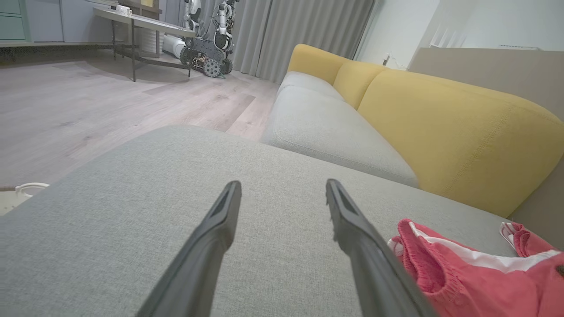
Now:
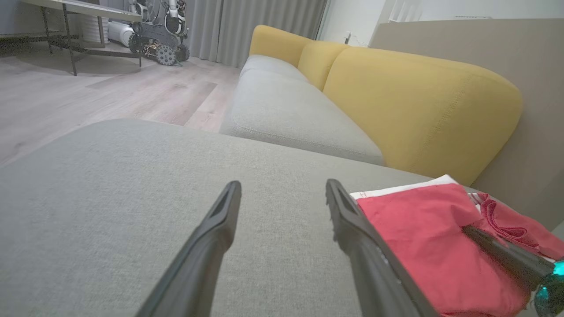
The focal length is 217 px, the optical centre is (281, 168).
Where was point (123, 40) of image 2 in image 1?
[175, 52]
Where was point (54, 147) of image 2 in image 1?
[139, 144]
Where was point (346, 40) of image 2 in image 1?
[384, 62]
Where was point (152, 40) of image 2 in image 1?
[200, 53]
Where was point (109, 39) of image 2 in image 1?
[163, 51]
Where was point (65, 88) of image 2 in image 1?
[126, 92]
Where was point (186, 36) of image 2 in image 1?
[231, 51]
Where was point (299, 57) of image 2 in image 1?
[335, 75]
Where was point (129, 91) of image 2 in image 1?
[179, 98]
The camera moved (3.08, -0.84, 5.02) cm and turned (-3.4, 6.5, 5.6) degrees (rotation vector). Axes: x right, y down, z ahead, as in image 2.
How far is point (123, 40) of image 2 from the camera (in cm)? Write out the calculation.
Match in image 1: (175, 52)
Lens distortion: too large to triangulate
Estimated depth ≈ 248.1 cm
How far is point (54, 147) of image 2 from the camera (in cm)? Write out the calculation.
Match in image 1: (139, 144)
Lens distortion: too large to triangulate
Estimated depth ≈ 30.6 cm
